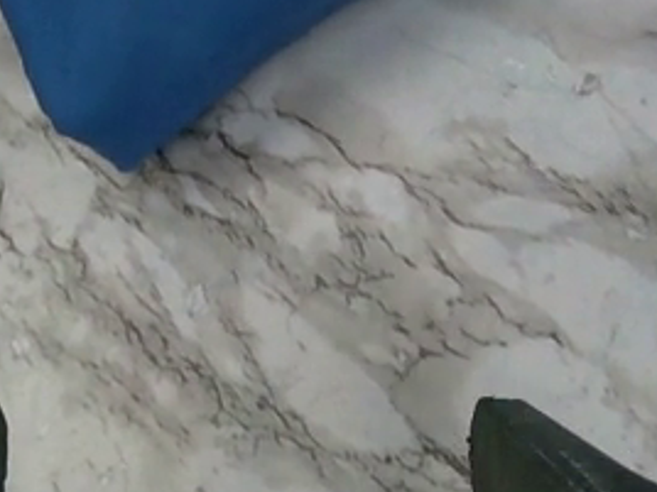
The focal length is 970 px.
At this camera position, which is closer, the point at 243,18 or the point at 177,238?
the point at 243,18

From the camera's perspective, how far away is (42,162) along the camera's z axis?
352mm

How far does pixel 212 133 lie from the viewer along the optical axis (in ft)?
1.11

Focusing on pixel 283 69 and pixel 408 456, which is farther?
pixel 283 69

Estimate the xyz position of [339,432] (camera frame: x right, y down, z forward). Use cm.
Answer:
(0.3, 5.9, 30.4)

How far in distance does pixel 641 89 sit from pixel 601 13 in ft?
0.10

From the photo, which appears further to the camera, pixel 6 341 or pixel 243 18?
pixel 6 341

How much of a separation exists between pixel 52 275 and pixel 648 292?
0.20m

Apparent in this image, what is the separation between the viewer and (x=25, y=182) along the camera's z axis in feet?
1.16

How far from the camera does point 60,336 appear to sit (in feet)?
1.10

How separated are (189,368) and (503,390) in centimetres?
10.3

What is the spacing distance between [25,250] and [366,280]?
12.6cm

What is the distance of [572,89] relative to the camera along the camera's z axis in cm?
31.3

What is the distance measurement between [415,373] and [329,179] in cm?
7.1

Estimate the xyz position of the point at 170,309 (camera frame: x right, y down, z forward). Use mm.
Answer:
(-54, 22, 327)

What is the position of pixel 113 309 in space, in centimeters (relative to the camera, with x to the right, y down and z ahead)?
(-7.5, 2.2, 33.2)

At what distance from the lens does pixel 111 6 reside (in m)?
0.29

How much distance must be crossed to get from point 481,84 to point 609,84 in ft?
0.13

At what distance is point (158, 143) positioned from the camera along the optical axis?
31.0 cm

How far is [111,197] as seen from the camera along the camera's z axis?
1.123 ft

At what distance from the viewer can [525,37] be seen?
1.051 feet
